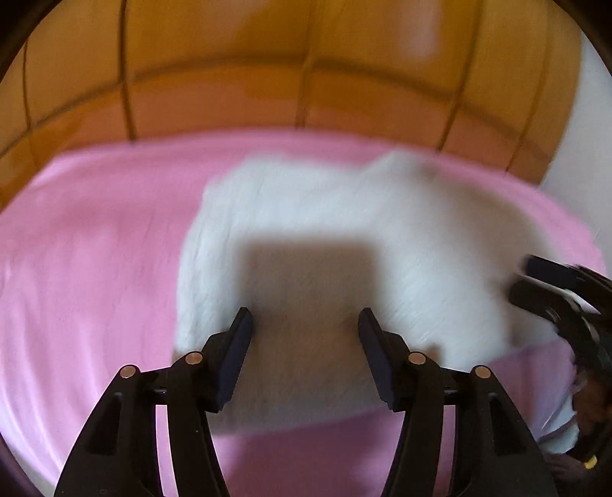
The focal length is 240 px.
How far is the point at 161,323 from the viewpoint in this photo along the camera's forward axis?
0.15 metres

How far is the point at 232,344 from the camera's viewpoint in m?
0.09

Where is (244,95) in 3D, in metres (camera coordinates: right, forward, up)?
(-0.119, 0.370, 0.307)

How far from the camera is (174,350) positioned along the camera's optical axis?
0.14 m

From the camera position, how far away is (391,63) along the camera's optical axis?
13.47 inches

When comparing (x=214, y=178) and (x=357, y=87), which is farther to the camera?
(x=357, y=87)

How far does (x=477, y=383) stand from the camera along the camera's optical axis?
2.32 inches

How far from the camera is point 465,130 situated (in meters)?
0.47

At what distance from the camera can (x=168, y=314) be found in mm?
151

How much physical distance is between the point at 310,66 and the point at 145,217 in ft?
1.28

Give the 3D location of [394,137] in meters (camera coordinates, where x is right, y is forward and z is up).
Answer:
(0.203, 0.468, 0.270)

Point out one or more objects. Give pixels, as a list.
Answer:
- small white garment (344, 237)
- pink sheet (95, 249)
- white wall (589, 133)

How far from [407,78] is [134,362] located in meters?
0.62

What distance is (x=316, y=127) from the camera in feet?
1.44

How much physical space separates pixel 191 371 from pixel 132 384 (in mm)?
25

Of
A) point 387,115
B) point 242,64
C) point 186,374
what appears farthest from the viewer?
point 387,115

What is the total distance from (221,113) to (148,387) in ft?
1.56

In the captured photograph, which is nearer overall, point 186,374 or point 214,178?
point 186,374
